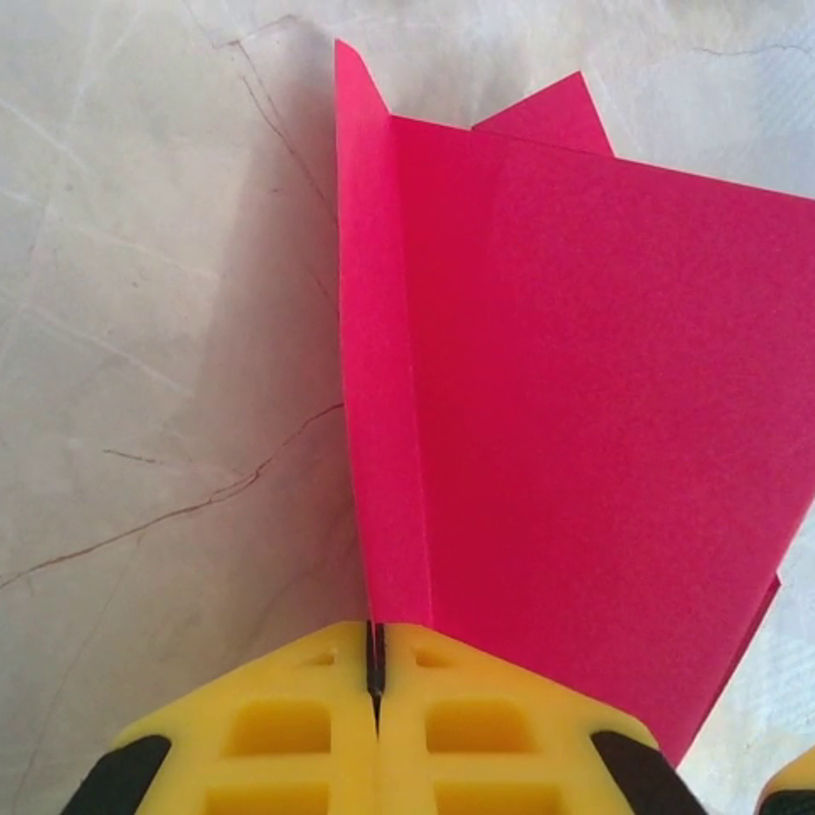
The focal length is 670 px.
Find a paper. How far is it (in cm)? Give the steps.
Pixel: (613, 360)
Edges: (342, 274), (810, 499)
Size in the image = √((810 - 342)² + (499 - 274)²) = 519 px
Real size ≈ 8.4 cm
Distance = focal length × real size / size in the image = 670 × 8.4 / 519 = 10.8 cm
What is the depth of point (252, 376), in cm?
9.4
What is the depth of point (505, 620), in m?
0.117
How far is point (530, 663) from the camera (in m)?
0.117
